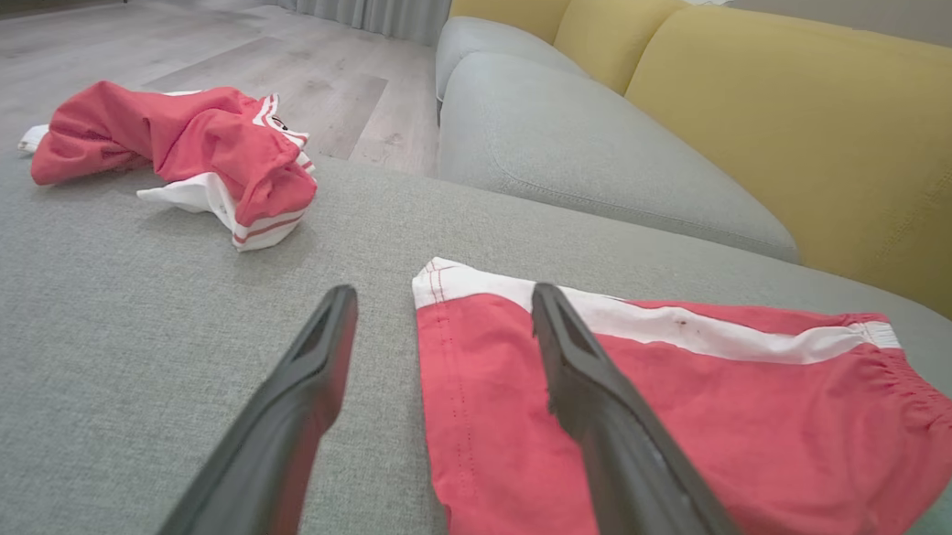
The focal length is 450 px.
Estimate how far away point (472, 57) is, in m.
1.453
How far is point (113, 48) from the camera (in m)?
1.687
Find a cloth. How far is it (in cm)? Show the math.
Position in the image: (211, 138)
Edge pixels: (60, 107), (315, 191)
Span in pixels = √((315 − 60)² + (191 − 107)²) = 268 px
Real span ≈ 18.3 cm
Depth = focal length × real span ÷ span in pixels = 450 × 18.3 ÷ 268 = 30.7 cm
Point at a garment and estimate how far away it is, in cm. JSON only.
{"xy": [827, 442], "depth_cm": 21.7}
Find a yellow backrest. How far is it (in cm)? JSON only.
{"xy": [863, 124], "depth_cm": 69.9}
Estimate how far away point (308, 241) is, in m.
0.300
